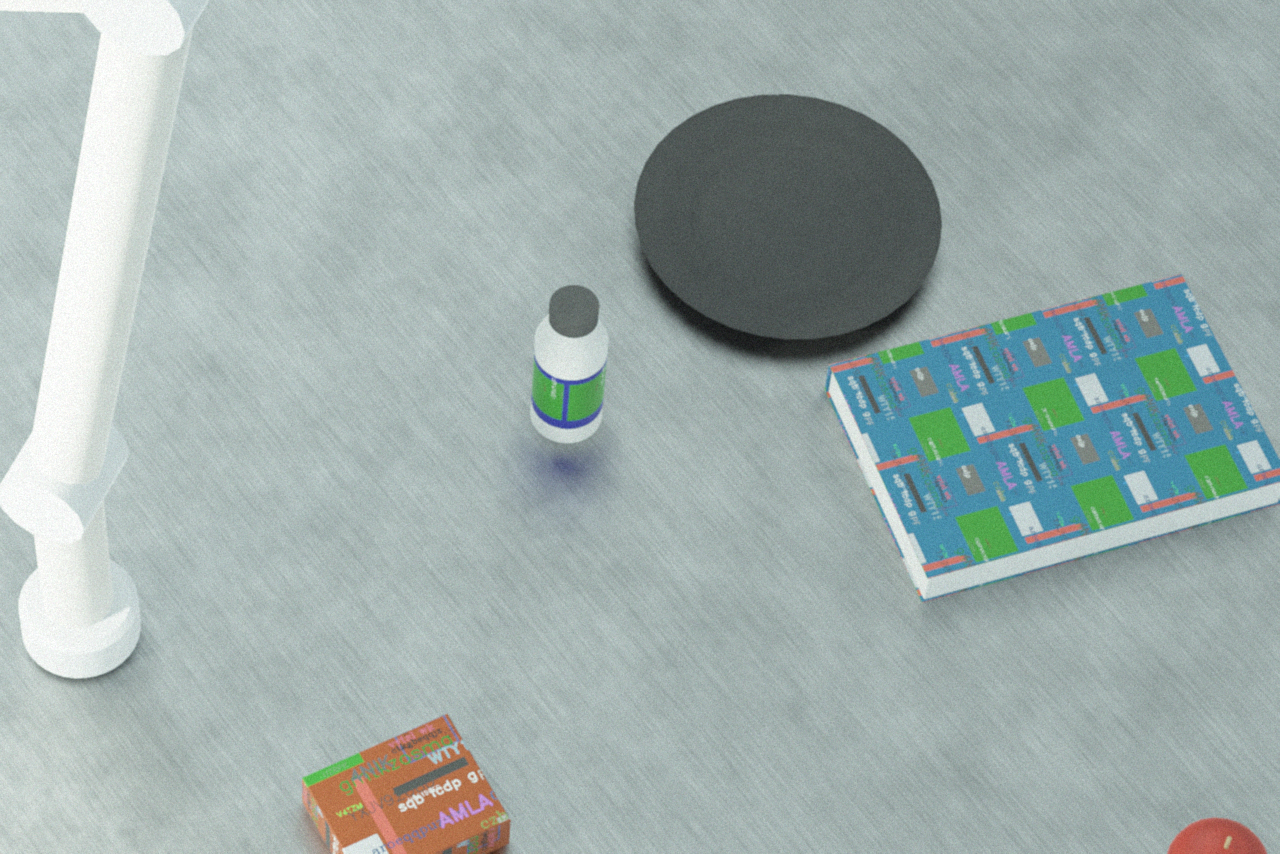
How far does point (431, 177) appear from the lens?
8.145 ft

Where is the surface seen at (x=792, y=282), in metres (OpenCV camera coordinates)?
(0.097, -0.092, 2.447)

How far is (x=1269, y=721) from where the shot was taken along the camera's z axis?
2288 millimetres

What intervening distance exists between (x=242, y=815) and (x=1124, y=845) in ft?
1.67

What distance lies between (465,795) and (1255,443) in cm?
54.5

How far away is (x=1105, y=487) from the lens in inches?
92.22

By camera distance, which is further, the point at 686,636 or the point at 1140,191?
the point at 1140,191

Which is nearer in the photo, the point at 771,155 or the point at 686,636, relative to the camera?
the point at 686,636

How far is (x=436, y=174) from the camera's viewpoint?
2.48 metres

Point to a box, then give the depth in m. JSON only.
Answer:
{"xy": [408, 798], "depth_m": 2.191}

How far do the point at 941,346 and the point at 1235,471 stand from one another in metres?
0.20

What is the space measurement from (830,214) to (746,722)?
381 mm

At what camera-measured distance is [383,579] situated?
230.8cm

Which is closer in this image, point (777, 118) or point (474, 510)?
point (474, 510)

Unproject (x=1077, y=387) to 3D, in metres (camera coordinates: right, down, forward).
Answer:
(0.270, -0.024, 2.384)

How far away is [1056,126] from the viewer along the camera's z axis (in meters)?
2.54

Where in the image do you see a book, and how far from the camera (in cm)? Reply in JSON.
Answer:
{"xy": [1053, 436], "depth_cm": 236.2}

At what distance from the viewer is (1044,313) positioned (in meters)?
2.41

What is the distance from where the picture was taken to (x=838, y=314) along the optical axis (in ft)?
7.95
